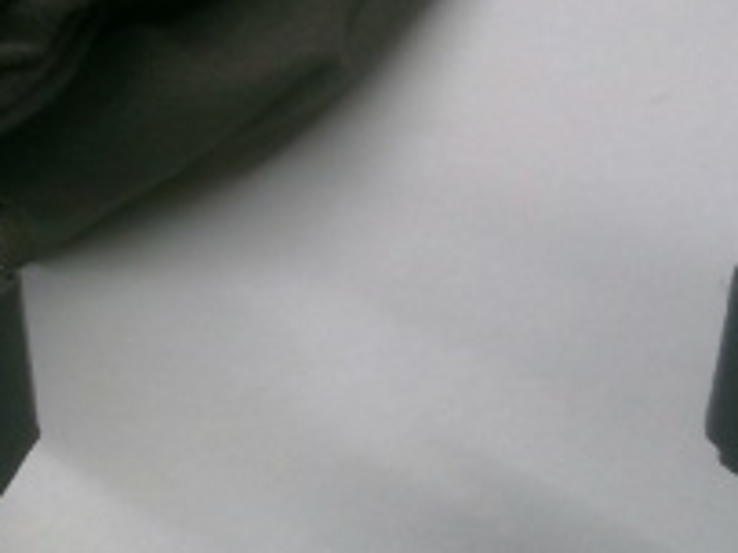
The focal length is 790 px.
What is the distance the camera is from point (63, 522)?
134 mm

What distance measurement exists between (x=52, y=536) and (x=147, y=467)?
0.77 inches

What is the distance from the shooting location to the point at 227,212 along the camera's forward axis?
7.04 inches

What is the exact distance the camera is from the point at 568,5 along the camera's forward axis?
22.3 cm

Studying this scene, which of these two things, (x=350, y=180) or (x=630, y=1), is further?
(x=630, y=1)

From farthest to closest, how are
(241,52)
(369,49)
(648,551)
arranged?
(369,49)
(241,52)
(648,551)

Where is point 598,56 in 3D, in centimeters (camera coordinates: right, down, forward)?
(5.8, -5.7, 20.9)

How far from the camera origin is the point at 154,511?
0.14 m

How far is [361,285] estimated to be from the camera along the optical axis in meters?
0.17

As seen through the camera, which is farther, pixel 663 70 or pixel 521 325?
pixel 663 70

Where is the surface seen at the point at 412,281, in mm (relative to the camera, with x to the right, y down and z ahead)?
(9, 1, 165)

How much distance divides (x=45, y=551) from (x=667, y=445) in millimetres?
108

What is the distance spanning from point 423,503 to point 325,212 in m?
0.07

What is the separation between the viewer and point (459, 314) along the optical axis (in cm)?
15.9

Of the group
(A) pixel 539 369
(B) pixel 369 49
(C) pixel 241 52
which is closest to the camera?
(A) pixel 539 369

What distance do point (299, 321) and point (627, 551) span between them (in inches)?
2.78

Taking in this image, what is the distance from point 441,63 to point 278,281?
0.268 feet

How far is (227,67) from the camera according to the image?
172 mm

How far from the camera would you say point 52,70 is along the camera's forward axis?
5.35 inches

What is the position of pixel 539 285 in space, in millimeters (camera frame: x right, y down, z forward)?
(34, 2, 163)

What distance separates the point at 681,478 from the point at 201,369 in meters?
0.09

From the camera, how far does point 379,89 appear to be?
8.05 inches
